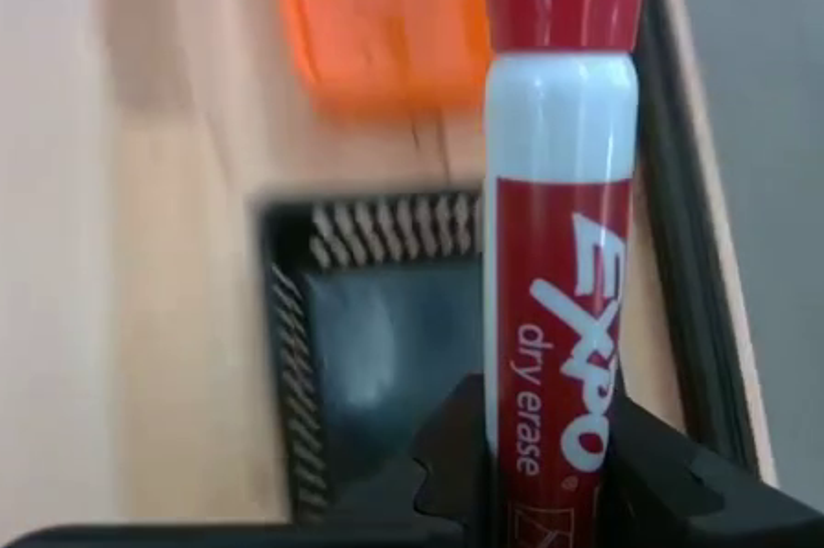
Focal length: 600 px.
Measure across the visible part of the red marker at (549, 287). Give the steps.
Physical size: about 1.6 cm
Opposite edges: (484, 287), (623, 289)
Apparent size = sqrt((623 - 484)^2 + (289 - 287)^2) = 139 px
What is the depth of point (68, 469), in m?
0.199
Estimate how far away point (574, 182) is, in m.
0.063
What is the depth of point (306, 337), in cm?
21.1
